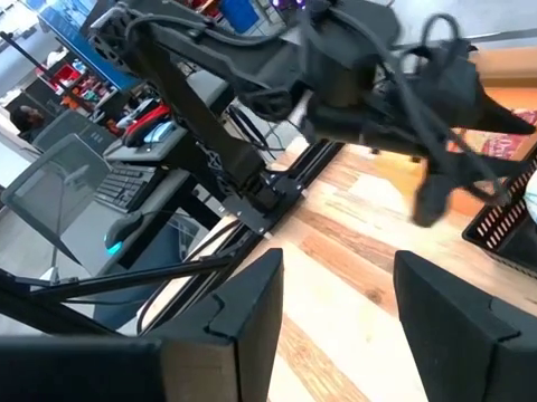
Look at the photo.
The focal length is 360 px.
(1) From the fingertips, how far forward (along the gripper axis) is the black basket at 502,232? (Unit: centimeters)
Solution: 28
(2) Which way should the end effector shift to line up with the black basket at 502,232, left or right?
Solution: right
